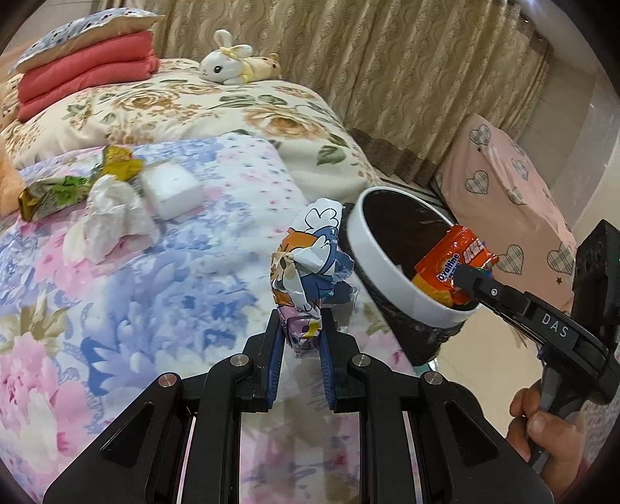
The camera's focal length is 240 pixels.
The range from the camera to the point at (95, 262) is 0.160 metres.
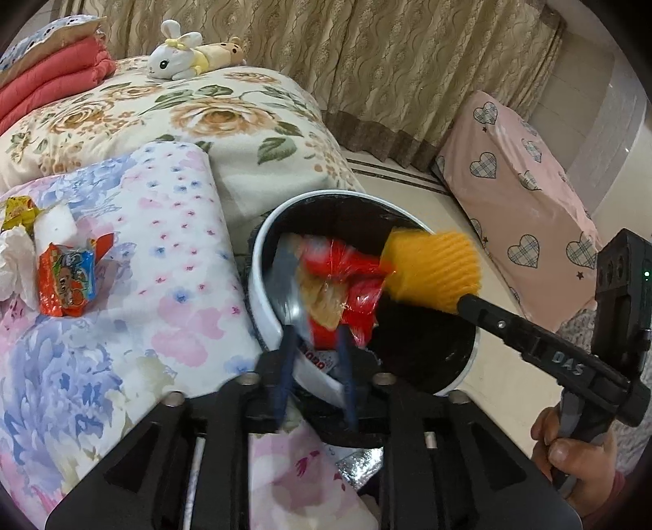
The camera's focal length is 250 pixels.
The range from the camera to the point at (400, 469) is 0.042 metres.
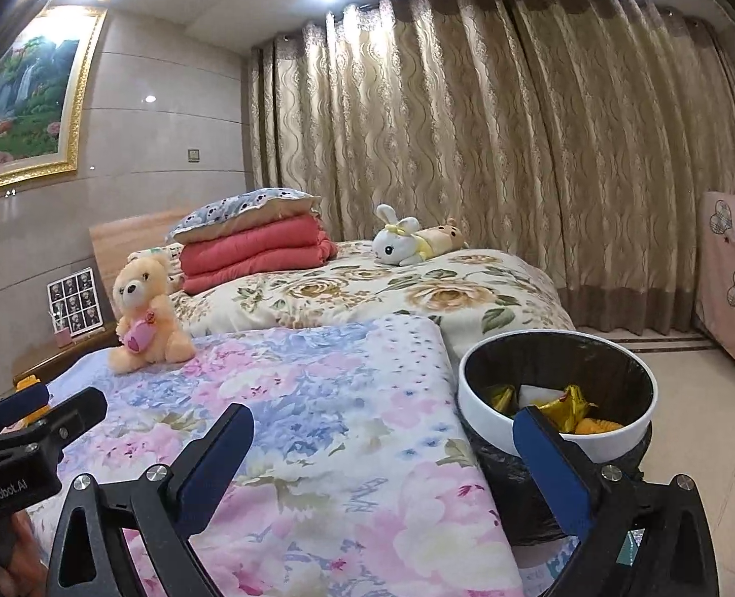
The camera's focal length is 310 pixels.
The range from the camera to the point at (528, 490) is 0.163 metres.
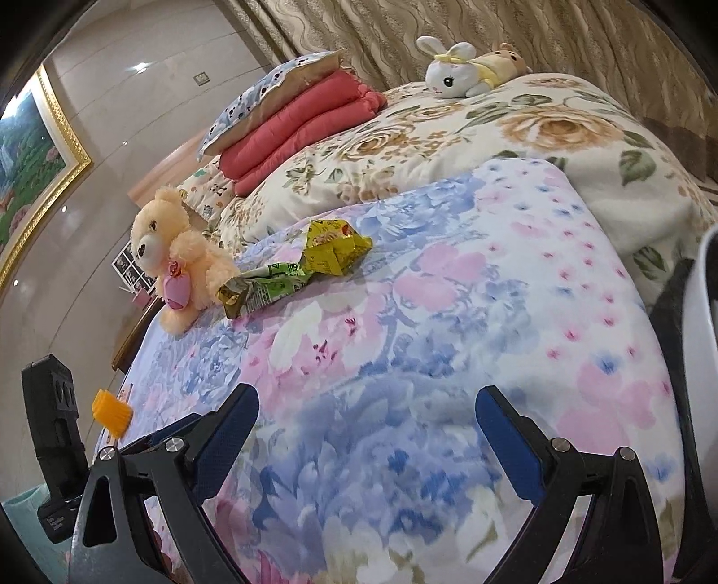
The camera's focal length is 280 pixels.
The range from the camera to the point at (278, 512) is 0.133 metres.
